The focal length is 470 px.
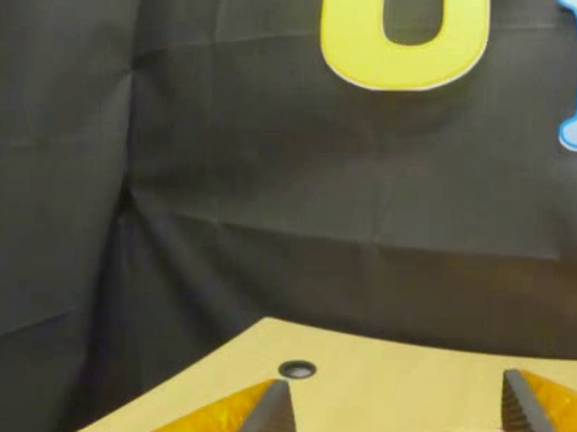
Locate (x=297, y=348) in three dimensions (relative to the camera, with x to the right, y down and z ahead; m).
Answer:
(0.005, 0.160, 0.469)

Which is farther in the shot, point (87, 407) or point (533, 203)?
point (87, 407)

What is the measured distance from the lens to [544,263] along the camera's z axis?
1.416 feet

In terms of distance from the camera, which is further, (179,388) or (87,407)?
(87,407)

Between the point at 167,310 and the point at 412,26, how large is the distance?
1.906 ft

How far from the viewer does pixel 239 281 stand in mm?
622

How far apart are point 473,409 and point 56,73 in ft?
2.26

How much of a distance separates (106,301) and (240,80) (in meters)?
0.48

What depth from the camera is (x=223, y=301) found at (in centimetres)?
64.2

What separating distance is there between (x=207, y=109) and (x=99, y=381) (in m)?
0.56

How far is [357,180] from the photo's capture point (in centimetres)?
51.8

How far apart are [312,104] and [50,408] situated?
679 millimetres

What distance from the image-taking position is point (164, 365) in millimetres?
736

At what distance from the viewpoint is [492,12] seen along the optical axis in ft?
1.32

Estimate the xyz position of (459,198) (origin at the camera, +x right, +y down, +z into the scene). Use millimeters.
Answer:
(183, -20, 466)

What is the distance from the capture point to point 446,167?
0.47 meters

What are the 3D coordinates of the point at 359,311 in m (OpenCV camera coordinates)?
(0.083, 0.134, 0.545)

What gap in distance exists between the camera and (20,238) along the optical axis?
582mm

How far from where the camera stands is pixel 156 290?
708 millimetres

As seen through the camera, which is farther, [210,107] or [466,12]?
[210,107]

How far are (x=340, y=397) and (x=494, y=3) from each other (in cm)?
47.3
